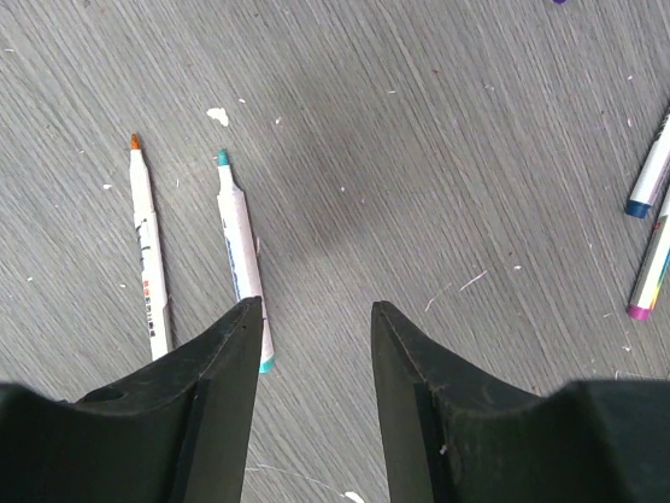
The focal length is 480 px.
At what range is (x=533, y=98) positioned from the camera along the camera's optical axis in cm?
23.3

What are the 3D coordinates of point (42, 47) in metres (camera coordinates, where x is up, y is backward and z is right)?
(0.090, -0.204, -0.129)

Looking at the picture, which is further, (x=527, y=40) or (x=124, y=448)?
(x=527, y=40)

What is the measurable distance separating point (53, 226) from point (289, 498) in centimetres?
19.7

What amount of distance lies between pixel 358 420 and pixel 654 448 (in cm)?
24.8

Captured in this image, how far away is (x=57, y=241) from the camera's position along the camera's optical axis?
224 millimetres

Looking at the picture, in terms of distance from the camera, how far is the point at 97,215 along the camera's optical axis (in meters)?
0.223

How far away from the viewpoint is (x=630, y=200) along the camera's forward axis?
247 mm

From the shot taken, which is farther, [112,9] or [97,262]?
[97,262]

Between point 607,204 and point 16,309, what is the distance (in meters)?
0.308

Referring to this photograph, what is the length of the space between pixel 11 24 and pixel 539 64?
241mm

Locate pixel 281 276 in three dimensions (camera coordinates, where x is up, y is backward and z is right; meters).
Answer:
(-0.013, -0.241, -0.027)

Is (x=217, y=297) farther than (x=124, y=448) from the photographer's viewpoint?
Yes

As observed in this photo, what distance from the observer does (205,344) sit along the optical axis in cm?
10.2

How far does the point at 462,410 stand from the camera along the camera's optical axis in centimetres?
6.2

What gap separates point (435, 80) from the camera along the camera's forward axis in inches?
8.90

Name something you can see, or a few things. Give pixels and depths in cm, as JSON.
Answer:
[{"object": "orange-tipped pen", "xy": [148, 259], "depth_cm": 22.3}, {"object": "teal-tipped pen", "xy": [239, 247], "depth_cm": 22.6}]

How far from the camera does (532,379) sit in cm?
27.2
